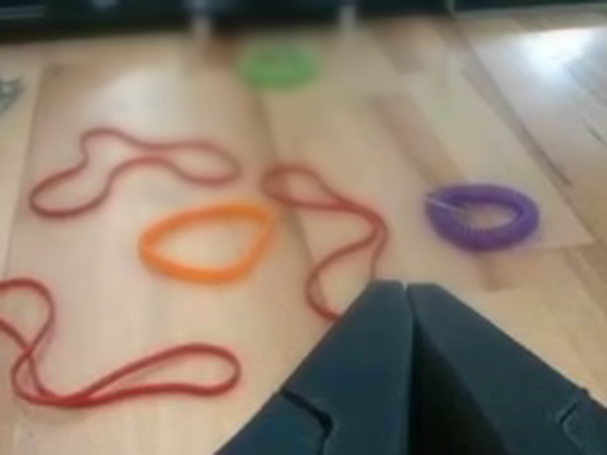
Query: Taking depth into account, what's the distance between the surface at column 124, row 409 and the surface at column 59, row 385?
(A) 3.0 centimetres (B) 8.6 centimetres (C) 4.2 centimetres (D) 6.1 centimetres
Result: A
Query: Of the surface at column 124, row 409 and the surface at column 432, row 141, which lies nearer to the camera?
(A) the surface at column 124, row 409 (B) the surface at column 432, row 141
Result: A
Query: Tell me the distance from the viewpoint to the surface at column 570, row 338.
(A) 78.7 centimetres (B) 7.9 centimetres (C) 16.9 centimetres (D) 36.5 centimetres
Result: D
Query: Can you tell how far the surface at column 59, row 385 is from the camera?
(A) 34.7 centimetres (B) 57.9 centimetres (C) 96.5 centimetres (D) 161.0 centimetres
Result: A
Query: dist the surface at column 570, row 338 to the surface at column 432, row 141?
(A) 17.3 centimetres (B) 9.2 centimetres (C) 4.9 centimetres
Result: A
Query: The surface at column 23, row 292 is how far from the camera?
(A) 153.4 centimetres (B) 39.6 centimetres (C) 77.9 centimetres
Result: B
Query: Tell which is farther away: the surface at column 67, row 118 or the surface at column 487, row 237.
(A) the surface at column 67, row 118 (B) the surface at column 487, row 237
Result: A
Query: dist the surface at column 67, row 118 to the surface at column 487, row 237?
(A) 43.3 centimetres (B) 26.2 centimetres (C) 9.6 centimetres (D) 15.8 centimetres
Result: B
